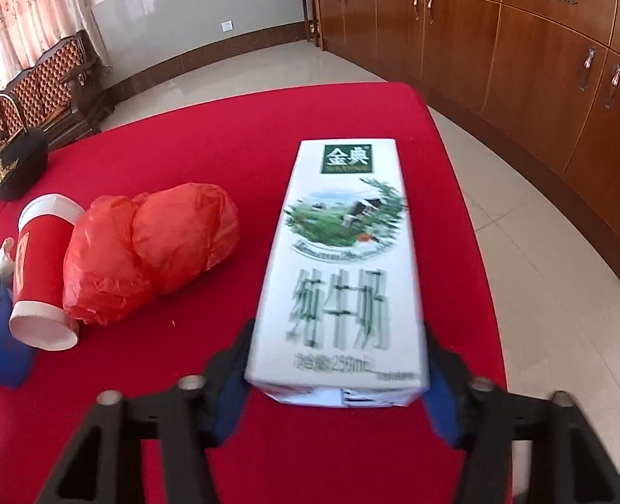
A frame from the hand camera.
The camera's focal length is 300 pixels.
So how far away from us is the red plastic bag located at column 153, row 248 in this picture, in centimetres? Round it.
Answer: 12 cm.
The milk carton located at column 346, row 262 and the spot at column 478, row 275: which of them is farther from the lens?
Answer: The spot at column 478, row 275.
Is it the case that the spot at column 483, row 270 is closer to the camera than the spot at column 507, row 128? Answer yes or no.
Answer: Yes.
